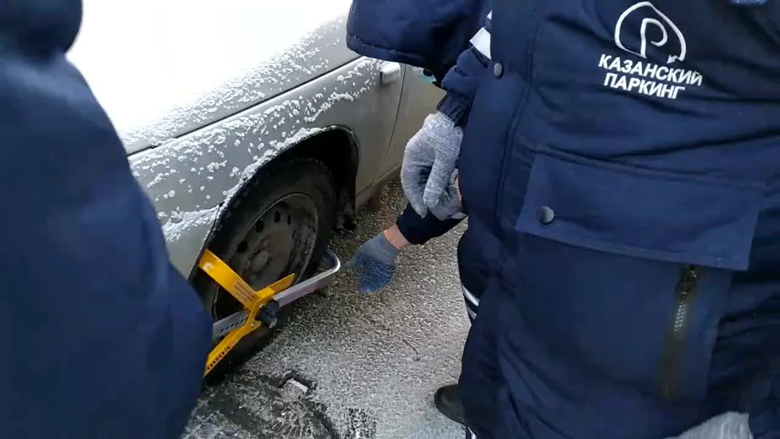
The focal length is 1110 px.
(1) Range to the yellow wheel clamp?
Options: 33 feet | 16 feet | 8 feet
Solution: 8 feet
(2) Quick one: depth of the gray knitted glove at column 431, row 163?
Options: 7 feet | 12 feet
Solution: 7 feet
